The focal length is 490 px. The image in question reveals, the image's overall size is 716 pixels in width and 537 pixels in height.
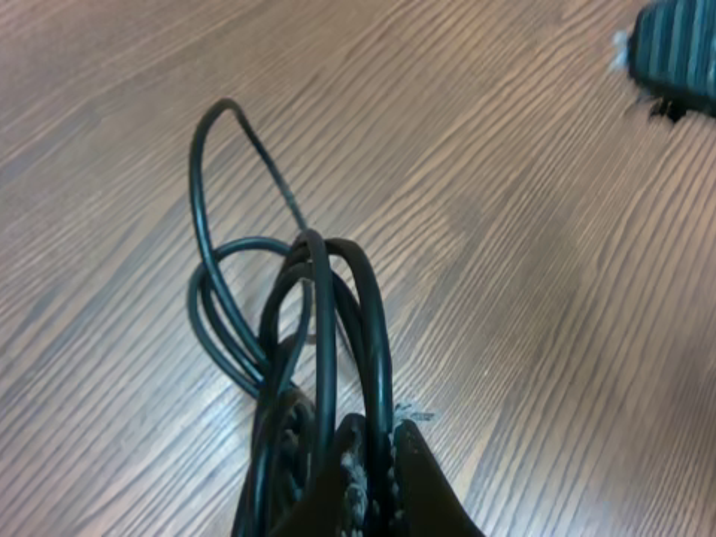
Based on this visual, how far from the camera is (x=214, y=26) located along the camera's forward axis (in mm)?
427

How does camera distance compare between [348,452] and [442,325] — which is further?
[442,325]

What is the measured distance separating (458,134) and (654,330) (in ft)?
0.743

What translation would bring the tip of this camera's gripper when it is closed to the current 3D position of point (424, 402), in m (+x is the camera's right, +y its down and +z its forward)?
(0.040, 0.057, 0.233)

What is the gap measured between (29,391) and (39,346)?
27mm

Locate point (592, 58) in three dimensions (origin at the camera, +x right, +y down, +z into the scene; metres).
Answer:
(0.238, -0.212, 0.473)

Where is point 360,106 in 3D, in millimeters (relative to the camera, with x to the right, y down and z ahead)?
(3, -138, 414)

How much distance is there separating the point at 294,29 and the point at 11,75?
224 mm

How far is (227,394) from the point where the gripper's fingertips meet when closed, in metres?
0.243

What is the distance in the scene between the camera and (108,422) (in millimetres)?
302

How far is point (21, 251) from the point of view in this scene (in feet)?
1.100

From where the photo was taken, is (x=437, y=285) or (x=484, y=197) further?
(x=484, y=197)

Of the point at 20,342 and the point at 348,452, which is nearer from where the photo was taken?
the point at 348,452

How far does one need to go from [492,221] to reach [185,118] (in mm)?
257

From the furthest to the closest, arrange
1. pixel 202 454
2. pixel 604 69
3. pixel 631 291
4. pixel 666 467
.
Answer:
pixel 604 69 > pixel 631 291 > pixel 666 467 > pixel 202 454

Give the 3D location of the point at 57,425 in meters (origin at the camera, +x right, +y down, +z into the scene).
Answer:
(-0.179, 0.094, 0.299)

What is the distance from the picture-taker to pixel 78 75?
1.286 ft

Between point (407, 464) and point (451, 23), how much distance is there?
483mm

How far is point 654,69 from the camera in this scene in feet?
0.307

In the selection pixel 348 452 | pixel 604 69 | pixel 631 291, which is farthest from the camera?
pixel 604 69

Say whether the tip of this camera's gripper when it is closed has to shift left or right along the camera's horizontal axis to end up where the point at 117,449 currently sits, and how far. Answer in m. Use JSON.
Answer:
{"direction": "left", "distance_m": 0.149}

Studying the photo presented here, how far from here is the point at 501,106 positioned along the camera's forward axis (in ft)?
1.425

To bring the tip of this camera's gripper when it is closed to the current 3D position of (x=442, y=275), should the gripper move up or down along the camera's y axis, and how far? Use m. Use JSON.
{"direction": "up", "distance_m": 0.029}

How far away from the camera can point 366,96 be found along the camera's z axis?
419mm

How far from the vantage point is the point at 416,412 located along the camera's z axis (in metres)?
0.325

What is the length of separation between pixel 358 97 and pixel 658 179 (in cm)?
28.2

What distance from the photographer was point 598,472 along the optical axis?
12.73 inches
